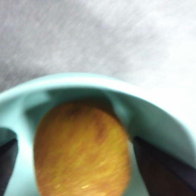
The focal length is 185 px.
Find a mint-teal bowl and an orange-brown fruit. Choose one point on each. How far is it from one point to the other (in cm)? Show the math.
Mint-teal bowl: pixel (66, 83), depth ≈ 7.2 cm
Orange-brown fruit: pixel (81, 151), depth ≈ 9.1 cm
Gap across the image ≈ 3.3 cm
Depth gap = 9.1 - 7.2 = 1.9 cm
Total distance = √(gap across the image² + depth gap²) = √(3.3² + 1.9²) = 3.8 cm
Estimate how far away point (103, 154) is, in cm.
9.3
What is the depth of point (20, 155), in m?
0.13
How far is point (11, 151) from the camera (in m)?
0.11
